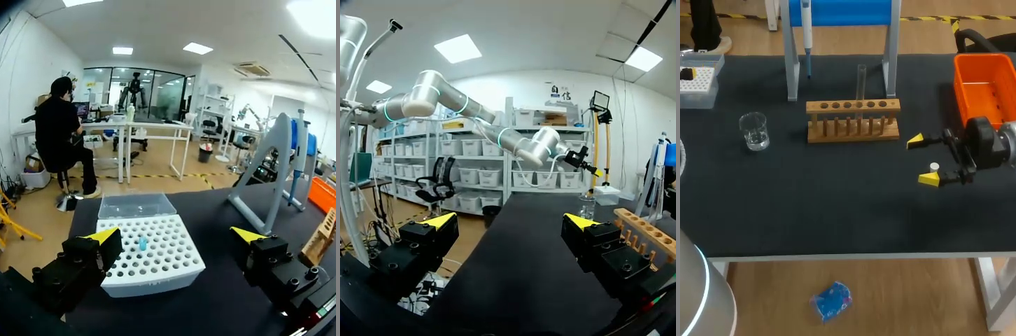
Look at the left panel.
Depth to the tip box at 152,270, please. -> 0.14m.
Estimate the camera's range to point 162,78. -> 5.02m.
What's the distance to point 169,235 from the camera position? -> 0.19m.
Not the pixel distance, the real one: how far is point 162,78 from the tip box at 152,270? -> 6.06m.
How far is point 243,154 from where the picture was taken? -> 3.52m.
what depth is point 110,78 at -> 4.47m.
